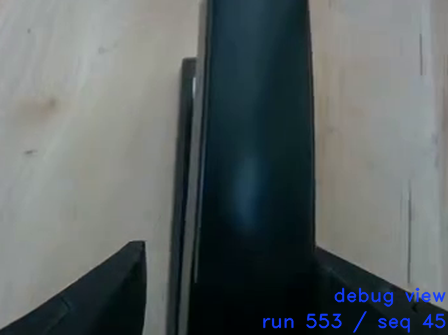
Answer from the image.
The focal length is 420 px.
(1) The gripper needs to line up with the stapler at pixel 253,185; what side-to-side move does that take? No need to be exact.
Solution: 6mm right
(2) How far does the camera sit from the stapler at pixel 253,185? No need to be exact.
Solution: 97mm
